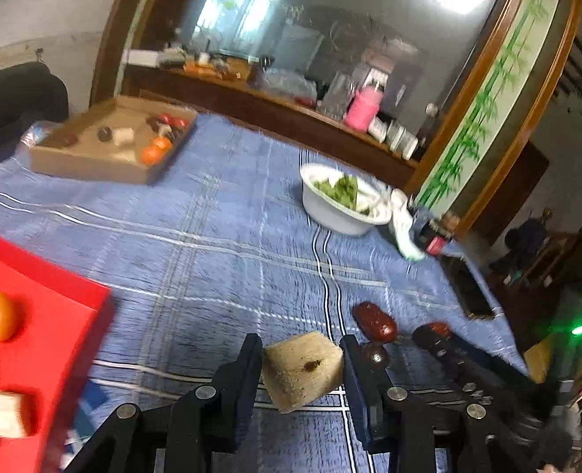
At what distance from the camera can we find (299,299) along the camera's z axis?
9.84 inches

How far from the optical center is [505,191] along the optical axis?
3.020 metres

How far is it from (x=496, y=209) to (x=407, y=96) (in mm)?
3590

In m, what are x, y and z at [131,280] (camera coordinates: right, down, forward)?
(-0.133, 0.033, 0.194)

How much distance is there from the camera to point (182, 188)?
1.050 ft

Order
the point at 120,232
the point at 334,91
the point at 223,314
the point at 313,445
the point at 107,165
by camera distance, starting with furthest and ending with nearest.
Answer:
the point at 334,91 → the point at 107,165 → the point at 120,232 → the point at 223,314 → the point at 313,445

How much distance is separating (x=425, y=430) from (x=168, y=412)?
2.93 inches

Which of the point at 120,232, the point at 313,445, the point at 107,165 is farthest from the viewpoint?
the point at 107,165

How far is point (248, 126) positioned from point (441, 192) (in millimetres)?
733

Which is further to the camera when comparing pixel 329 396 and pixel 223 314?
pixel 223 314

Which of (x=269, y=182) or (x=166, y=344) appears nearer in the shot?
(x=166, y=344)

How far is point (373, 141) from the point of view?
2.471 feet

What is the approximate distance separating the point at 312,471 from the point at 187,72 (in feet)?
3.323

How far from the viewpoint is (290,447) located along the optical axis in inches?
5.38

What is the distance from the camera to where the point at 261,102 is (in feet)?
2.456

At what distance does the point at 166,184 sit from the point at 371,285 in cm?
28.5

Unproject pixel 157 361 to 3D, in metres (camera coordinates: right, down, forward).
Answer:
(-0.092, 0.081, 0.152)

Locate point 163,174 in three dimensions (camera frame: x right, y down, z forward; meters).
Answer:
(-0.173, -0.089, 0.336)

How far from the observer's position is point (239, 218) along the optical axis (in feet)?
1.038

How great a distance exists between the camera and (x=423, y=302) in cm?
33.0

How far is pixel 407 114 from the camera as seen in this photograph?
2.711ft

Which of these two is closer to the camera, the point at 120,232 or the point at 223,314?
the point at 223,314

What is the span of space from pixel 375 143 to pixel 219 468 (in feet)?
2.699
